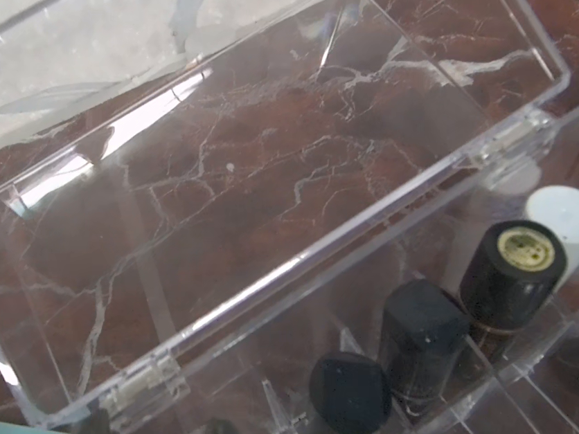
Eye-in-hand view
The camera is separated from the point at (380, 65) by thirty-one centimetres.
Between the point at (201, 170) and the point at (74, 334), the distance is eleven centimetres.
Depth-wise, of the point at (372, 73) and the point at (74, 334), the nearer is the point at (74, 334).
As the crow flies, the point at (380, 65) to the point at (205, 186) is thirteen centimetres.
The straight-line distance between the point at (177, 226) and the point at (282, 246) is six centimetres.
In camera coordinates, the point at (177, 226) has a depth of twenty-five centimetres.
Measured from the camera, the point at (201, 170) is twenty-seven centimetres away.
